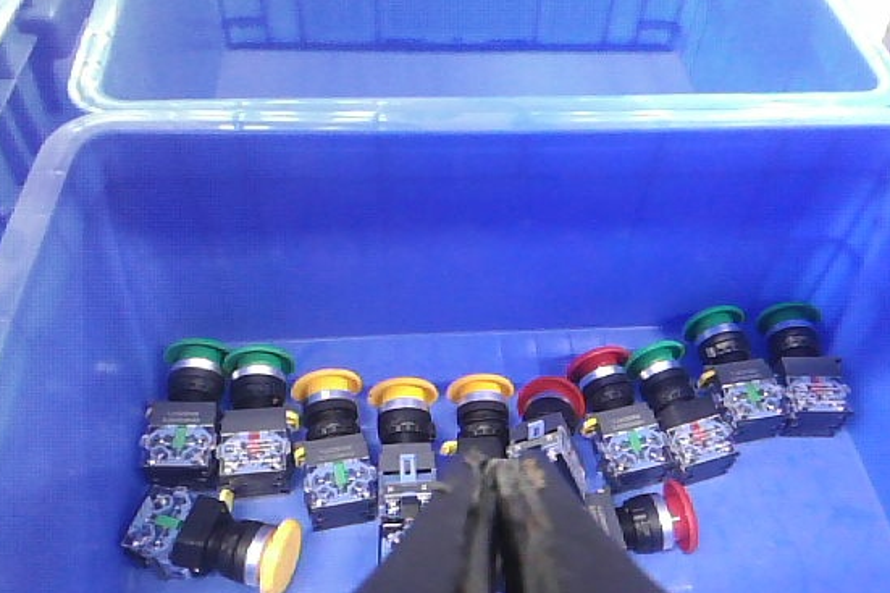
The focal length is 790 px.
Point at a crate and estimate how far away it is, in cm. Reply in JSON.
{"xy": [372, 49], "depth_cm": 68.6}
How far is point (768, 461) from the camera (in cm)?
45.4
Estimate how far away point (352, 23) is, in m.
0.670
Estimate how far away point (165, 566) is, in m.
0.375
